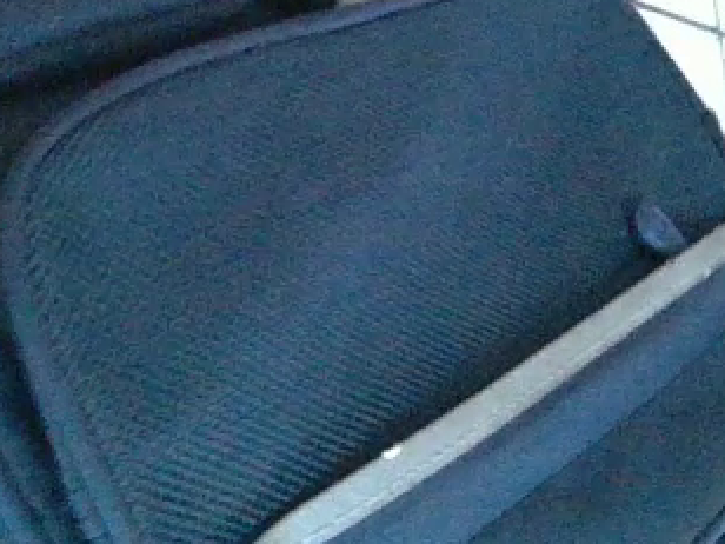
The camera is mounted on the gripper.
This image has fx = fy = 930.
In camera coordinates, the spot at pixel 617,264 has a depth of 271mm.
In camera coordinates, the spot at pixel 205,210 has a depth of 192mm.
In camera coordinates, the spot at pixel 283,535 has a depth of 180mm.
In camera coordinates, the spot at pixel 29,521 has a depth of 166mm.
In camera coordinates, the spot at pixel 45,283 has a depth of 165mm.
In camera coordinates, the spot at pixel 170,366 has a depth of 176mm.
